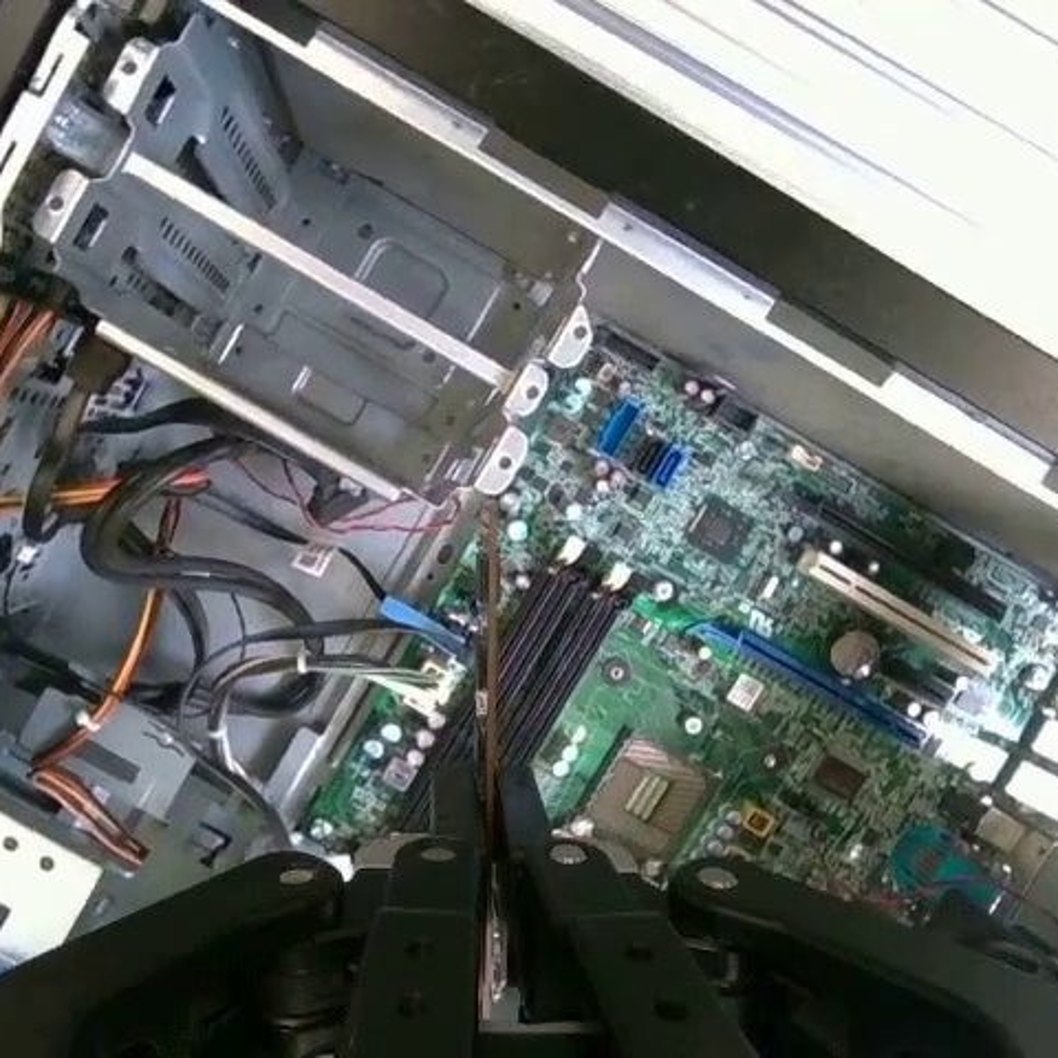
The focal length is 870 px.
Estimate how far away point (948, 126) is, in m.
0.365
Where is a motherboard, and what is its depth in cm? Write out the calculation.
Pixel: (765, 662)
Edges: (500, 528), (980, 791)
Size in the image = sqrt((980 - 500)^2 + (791 - 528)^2) = 547 px
True size ≈ 23.1 cm
Distance = focal length * true size / size in the image = 870 * 23.1 / 547 = 36.7 cm
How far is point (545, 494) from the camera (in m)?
0.353
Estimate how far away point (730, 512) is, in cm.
35.4
